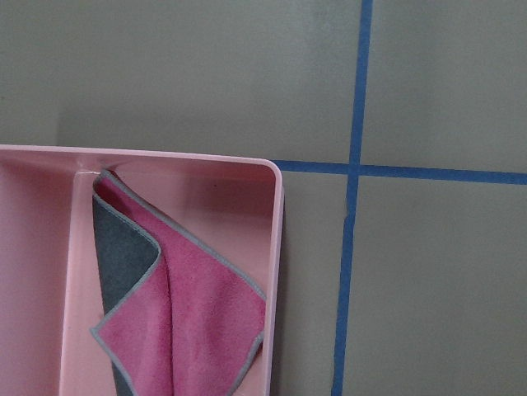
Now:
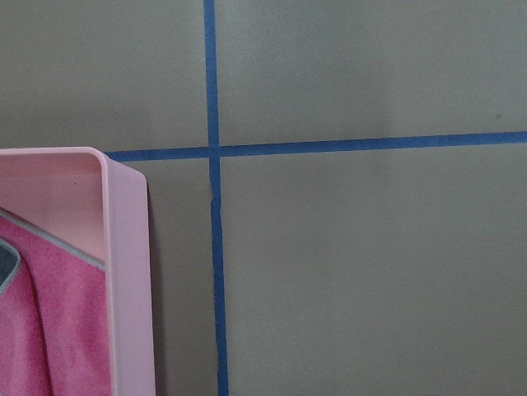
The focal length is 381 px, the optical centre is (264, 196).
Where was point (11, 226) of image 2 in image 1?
[154, 219]
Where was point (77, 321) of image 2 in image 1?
[205, 317]
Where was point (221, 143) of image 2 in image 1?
[362, 162]
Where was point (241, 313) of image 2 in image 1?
[364, 332]
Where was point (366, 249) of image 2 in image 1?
[504, 286]
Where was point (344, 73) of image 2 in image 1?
[500, 103]
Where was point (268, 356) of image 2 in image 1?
[386, 380]
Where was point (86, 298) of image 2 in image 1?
[215, 296]
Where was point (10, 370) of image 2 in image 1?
[139, 353]
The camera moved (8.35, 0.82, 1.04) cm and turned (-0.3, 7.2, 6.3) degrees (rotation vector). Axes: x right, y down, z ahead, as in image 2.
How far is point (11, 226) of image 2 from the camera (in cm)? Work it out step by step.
Same point in image 1: (154, 219)
Lens distortion: small
With the camera's turn undone = (154, 219) rotated by (0.3, -7.2, -6.3) degrees = (103, 233)
Disparity in x = 103 - 11 = 92 px
Pixels from centre = 103 - 264 = -161 px
Depth = (focal length * move right - pixels from centre * move ahead) / disparity = (381 * 8.35 - (-161) * 1.04) / 92 = (3181.35 - (-167.44)) / 92 = 3348.79 / 92 = 36.4 cm
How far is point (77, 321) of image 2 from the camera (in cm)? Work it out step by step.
Same point in image 1: (205, 317)
Lens distortion: small
With the camera's turn undone = (205, 317) rotated by (0.3, -7.2, -6.3) degrees = (169, 326)
Disparity in x = 169 - 77 = 92 px
Pixels from centre = 169 - 264 = -95 px
Depth = (focal length * move right - pixels from centre * move ahead) / disparity = (381 * 8.35 - (-95) * 1.04) / 92 = (3181.35 - (-98.8)) / 92 = 3280.15 / 92 = 35.7 cm
